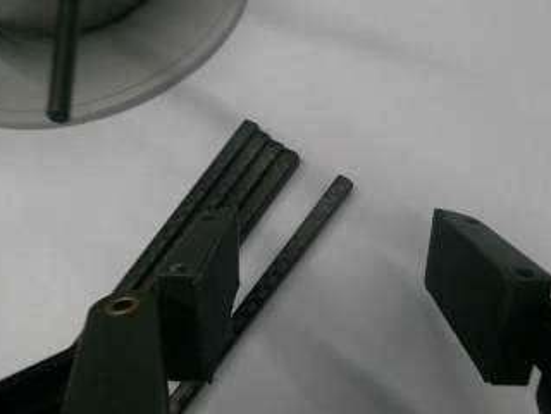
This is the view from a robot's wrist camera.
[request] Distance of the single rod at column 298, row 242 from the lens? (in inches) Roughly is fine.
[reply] 5 inches
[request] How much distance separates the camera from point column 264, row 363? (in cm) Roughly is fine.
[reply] 11 centimetres
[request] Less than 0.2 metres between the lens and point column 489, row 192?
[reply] Yes
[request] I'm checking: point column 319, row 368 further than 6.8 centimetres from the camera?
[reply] Yes
